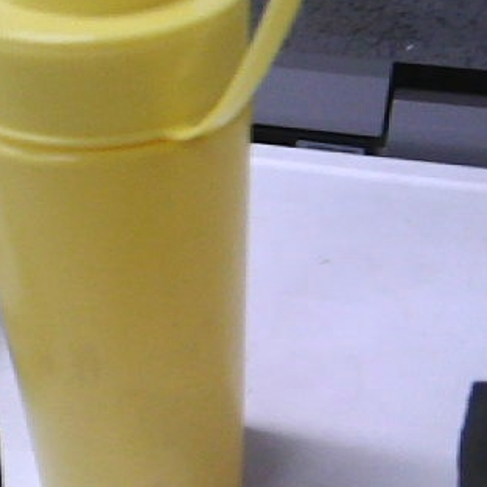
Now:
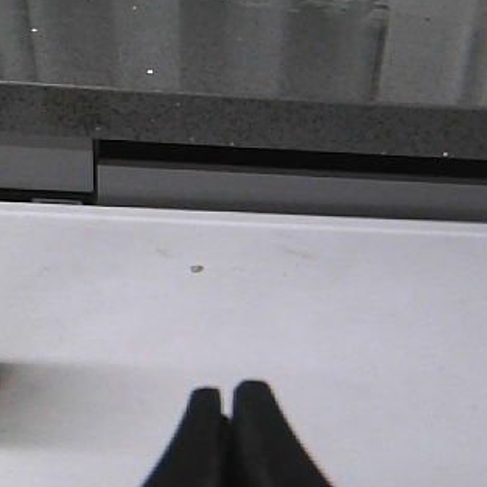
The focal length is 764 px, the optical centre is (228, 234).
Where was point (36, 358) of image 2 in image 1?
[326, 429]
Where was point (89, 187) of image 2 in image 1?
[376, 130]
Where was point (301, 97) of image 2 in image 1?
out of view
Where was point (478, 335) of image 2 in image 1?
out of view
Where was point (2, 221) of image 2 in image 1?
[259, 172]
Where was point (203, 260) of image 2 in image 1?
out of view
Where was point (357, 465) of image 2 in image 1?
out of view
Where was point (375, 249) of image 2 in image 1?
out of view
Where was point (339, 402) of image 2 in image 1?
out of view
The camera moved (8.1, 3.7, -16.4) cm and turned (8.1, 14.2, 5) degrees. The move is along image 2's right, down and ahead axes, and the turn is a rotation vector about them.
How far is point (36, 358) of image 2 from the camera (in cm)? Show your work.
Match in image 1: (326, 429)
Lens distortion: small
With the camera's turn undone = (326, 429) rotated by (-8.1, -14.2, -5) degrees = (158, 547)
Disparity in y = 547 - 358 = 189 px
Pixels from centre = 547 - 234 = 313 px
Depth = (focal length * move down - pixels from centre * move ahead) / disparity = (764 * 3.7 - 313 * (-16.4)) / 189 = (2826.8 - (-5133.2)) / 189 = 7960 / 189 = 42.1 cm
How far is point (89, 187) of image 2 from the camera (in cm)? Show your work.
Match in image 1: (376, 130)
Lens distortion: small
With the camera's turn undone = (376, 130) rotated by (-8.1, -14.2, -5) degrees = (180, 236)
Disparity in x = 180 - 89 = 91 px
Pixels from centre = 180 - 228 = -48 px
Depth = (focal length * move right - pixels from centre * move ahead) / disparity = (764 * 8.1 - (-48) * (-16.4)) / 91 = (6188.4 - 787.2) / 91 = 5401.2 / 91 = 59.4 cm
